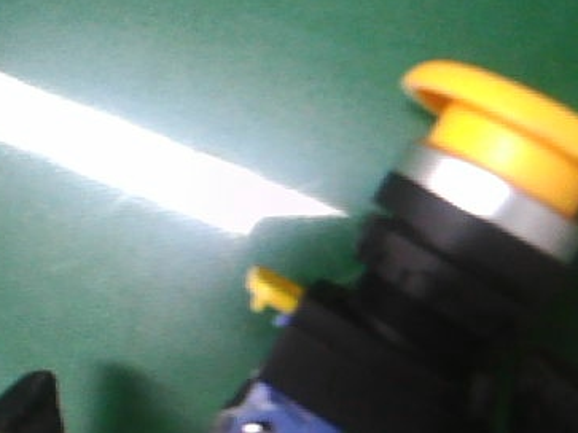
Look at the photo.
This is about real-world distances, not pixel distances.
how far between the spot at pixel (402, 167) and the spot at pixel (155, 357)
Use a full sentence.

The spot at pixel (402, 167) and the spot at pixel (155, 357) sit about 5.7 centimeters from each other.

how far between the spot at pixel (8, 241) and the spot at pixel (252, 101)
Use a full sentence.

The spot at pixel (8, 241) and the spot at pixel (252, 101) sit about 5.0 centimeters from each other.

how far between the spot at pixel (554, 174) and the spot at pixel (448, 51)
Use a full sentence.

The spot at pixel (554, 174) and the spot at pixel (448, 51) sit about 3.8 centimeters from each other.

